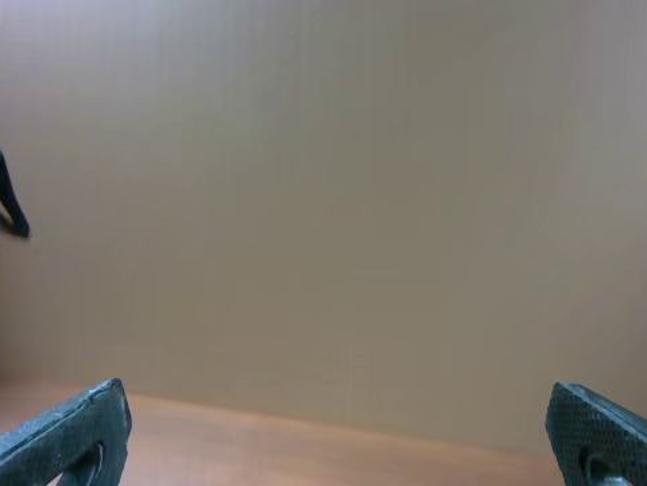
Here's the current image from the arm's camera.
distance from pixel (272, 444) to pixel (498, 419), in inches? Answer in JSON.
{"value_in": 12.8}
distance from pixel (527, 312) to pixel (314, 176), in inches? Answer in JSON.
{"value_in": 14.0}
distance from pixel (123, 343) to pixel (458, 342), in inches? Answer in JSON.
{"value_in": 23.7}
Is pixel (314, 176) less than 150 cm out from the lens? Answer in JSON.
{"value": true}
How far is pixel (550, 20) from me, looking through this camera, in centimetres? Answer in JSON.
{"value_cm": 51.7}
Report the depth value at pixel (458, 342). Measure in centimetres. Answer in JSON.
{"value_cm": 60.6}
